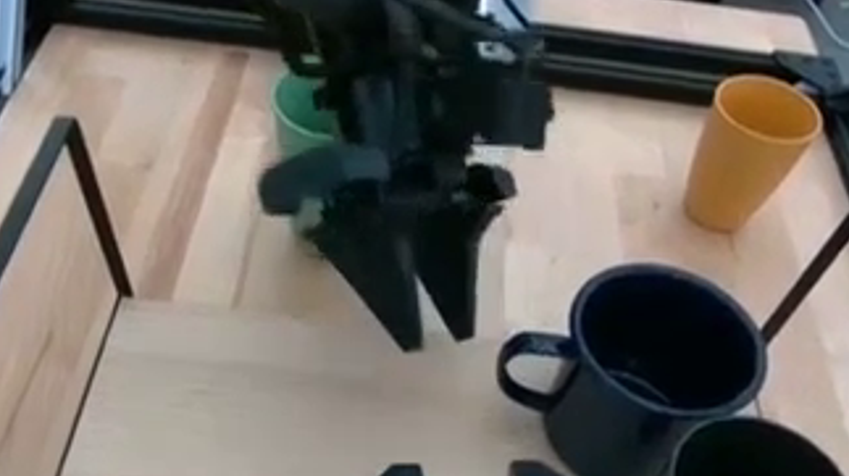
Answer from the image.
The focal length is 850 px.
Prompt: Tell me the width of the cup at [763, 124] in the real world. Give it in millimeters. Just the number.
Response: 66

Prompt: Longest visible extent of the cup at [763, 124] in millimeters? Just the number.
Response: 116

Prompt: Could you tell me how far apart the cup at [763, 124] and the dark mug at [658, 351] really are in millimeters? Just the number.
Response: 268

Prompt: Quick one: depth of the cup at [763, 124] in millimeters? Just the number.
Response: 653

